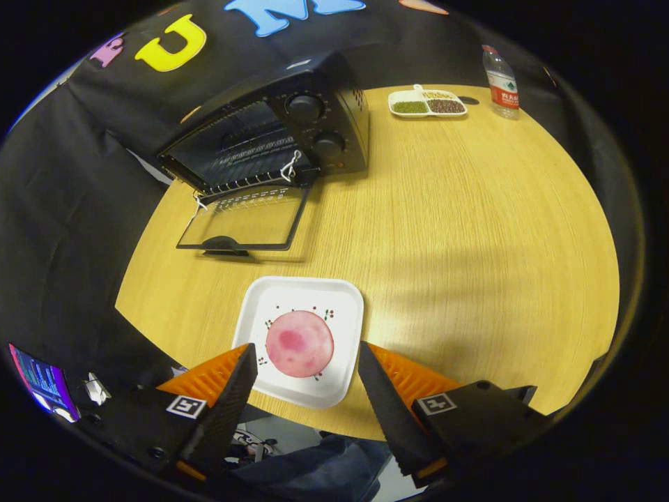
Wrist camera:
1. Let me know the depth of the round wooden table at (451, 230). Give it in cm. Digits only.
23
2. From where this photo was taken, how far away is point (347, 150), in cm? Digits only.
25
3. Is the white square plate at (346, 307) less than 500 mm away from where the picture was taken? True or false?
True.
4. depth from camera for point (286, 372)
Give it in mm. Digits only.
204
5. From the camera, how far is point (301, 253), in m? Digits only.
0.28
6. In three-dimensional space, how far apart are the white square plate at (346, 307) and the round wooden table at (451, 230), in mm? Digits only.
150
